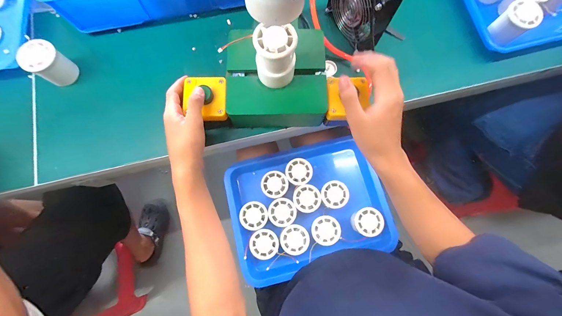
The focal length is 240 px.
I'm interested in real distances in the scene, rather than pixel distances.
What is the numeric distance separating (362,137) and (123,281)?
1123 millimetres

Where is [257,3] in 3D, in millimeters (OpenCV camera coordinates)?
(-23, -151, 237)

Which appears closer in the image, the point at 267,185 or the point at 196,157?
the point at 196,157

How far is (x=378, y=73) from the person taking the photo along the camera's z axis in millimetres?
313

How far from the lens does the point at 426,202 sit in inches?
13.98

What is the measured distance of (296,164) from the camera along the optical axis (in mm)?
522

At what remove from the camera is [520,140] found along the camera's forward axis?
23.41 inches

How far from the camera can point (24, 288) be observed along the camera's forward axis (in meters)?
0.553

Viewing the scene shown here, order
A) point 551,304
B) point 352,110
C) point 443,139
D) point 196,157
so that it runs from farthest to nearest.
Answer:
point 443,139, point 196,157, point 352,110, point 551,304

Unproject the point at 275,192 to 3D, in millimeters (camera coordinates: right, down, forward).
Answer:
(-11, 72, 508)

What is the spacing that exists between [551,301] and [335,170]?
37.9cm

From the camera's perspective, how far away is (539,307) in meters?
0.214

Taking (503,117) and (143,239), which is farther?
(143,239)

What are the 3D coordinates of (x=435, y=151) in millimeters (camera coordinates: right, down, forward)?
(539, -22, 846)

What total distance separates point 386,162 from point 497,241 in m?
0.193

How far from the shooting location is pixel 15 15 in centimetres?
46.1

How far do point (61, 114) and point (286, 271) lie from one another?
0.521 m

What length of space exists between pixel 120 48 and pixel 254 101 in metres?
0.320

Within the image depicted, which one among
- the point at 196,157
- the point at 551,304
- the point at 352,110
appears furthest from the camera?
the point at 196,157

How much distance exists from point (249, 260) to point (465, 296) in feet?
1.176

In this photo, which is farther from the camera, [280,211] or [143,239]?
[143,239]

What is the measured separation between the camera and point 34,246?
58.8cm

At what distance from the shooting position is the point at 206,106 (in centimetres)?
38.2
